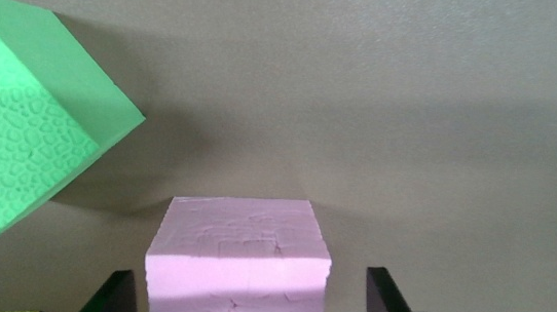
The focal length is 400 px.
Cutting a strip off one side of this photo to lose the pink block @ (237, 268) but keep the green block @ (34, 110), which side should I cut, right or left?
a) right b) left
a
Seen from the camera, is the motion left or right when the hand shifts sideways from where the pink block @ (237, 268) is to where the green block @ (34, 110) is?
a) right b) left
b
